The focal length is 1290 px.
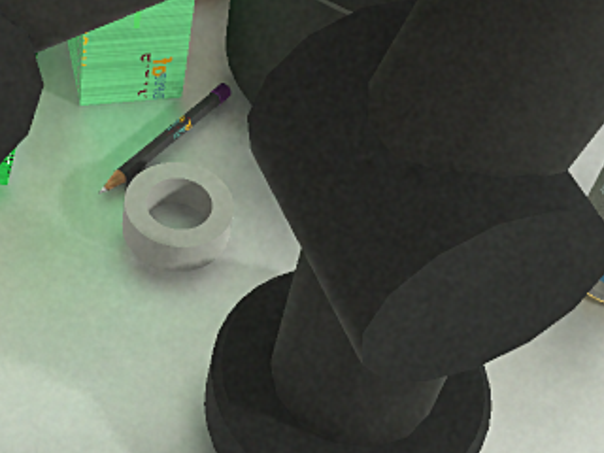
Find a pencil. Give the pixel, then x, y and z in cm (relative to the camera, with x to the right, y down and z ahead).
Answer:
(168, 136), at (-6.8, -4.6, 65.4)

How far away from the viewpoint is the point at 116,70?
654 millimetres

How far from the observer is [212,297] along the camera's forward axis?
0.606 meters

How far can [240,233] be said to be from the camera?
63.3cm

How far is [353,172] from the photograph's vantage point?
1.381ft

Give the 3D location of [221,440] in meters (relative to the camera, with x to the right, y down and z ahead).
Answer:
(-0.034, 0.090, 0.540)

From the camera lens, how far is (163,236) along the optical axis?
599mm

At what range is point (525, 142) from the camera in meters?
0.397

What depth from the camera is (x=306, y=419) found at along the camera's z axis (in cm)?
52.6

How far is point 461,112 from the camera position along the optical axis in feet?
1.297
